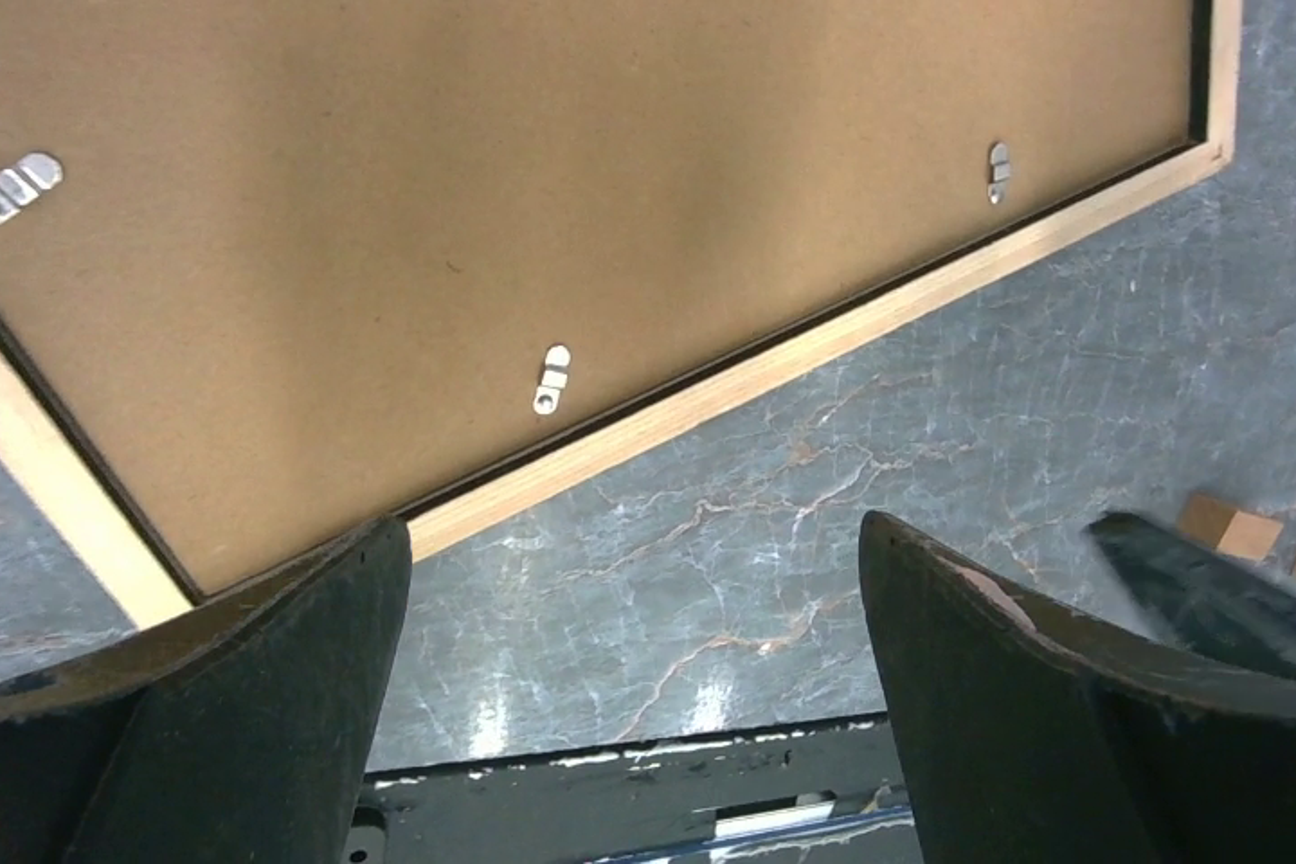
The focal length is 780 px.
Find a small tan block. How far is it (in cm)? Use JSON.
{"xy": [1230, 530], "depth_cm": 41.0}
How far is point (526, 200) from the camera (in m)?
0.229
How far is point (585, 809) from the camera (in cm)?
33.5
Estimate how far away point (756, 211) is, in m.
0.263
